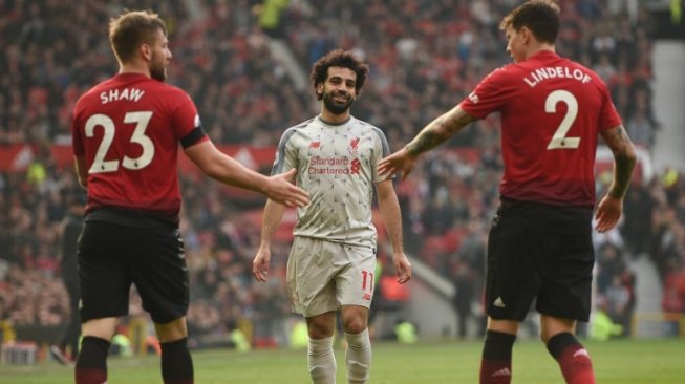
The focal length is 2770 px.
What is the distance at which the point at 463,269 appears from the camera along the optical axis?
52000mm

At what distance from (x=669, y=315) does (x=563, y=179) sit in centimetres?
3615

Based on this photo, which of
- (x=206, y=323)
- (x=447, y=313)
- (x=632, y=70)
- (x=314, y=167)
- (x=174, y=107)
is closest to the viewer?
(x=174, y=107)

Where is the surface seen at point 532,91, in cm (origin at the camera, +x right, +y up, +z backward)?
(111, 59, -1622)

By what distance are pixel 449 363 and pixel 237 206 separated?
26.5 m

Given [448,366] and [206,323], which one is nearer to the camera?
[448,366]

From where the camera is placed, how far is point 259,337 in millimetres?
48594

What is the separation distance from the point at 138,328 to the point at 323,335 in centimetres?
2290

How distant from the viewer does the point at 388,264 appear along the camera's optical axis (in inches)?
2032

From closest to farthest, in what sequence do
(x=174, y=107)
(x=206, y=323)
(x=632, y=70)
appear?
(x=174, y=107) → (x=206, y=323) → (x=632, y=70)

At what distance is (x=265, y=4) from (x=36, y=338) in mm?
30281

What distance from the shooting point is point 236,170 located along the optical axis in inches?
628

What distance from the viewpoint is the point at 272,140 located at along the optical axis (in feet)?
191

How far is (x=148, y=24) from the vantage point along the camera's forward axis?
52.5 feet

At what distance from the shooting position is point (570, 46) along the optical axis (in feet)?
222

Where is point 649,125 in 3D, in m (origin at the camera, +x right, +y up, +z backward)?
(6.86, 1.49, -61.91)

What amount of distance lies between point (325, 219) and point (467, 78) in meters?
46.4

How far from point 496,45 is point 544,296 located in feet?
170

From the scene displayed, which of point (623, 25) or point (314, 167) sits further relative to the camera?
point (623, 25)

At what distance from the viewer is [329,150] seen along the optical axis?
64.6 ft

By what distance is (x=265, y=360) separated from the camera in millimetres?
36812

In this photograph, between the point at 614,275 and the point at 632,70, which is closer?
the point at 614,275

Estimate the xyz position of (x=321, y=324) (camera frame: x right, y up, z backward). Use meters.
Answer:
(-0.15, -0.93, -19.44)
